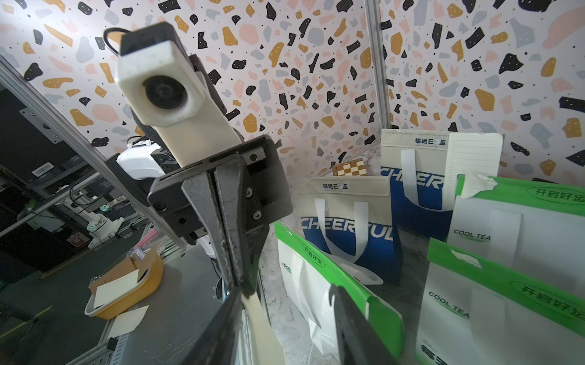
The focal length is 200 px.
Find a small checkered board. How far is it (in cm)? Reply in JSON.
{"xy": [352, 168], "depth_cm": 77.9}
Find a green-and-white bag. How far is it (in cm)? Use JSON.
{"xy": [309, 270], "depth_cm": 32.5}
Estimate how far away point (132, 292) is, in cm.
69.6
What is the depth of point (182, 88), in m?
0.109
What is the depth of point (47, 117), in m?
0.564
